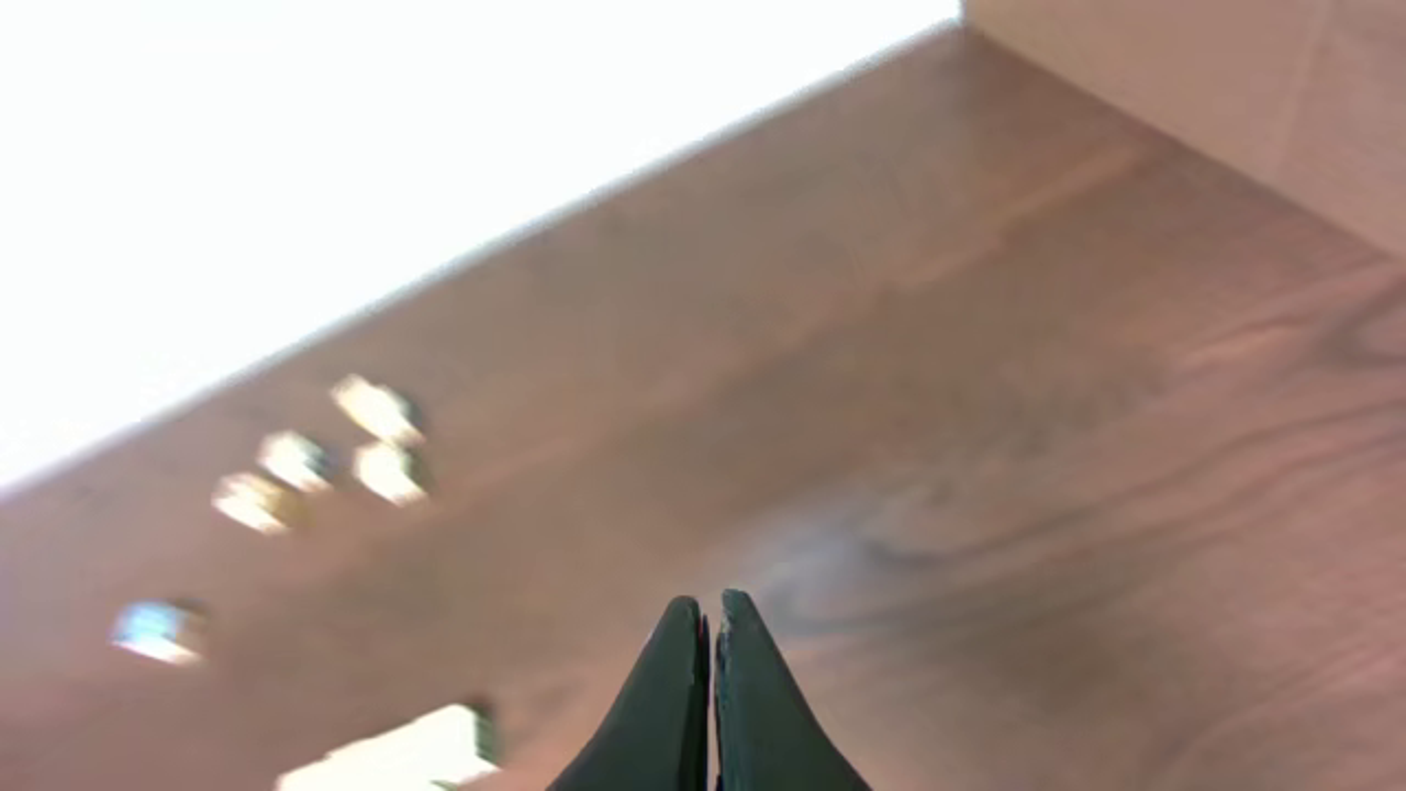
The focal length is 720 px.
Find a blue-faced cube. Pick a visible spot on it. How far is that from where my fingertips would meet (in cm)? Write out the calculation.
Where the fingertips would meet: pixel (694, 653), depth ≈ 9.5 cm
Blue-faced cube: pixel (159, 629), depth ≈ 54.9 cm
Ahead = object depth - fingertip depth = 54.9 - 9.5 = 45.4 cm
Right of the fingertips ≈ -41.8 cm
Down from the fingertips ≈ 15.0 cm
Total distance = √(ahead² + right² + down²) = √(45.4² + (-41.8)² + 15.0²) = 63.5 cm
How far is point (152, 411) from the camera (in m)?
0.801
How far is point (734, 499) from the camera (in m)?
0.505
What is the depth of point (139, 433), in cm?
78.3
